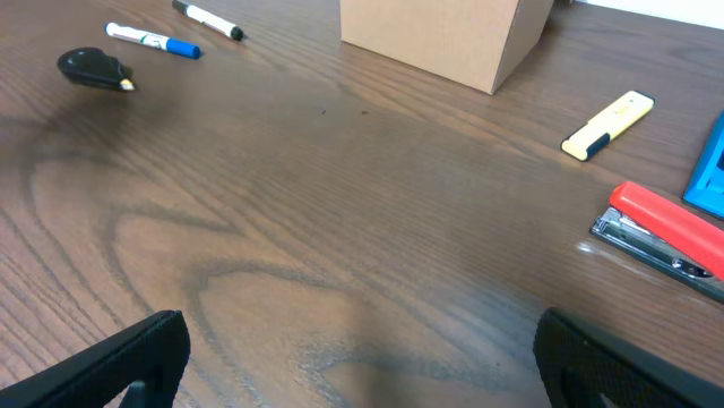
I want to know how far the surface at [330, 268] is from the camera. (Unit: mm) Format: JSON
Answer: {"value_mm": 243}
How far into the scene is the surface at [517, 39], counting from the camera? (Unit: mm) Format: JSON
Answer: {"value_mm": 341}
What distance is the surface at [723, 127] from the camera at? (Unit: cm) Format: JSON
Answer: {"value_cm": 30.0}
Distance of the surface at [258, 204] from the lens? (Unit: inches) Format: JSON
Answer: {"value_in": 10.9}
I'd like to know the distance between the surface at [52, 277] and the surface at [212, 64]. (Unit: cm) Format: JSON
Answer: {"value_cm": 26.6}
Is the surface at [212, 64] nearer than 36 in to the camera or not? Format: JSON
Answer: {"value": true}
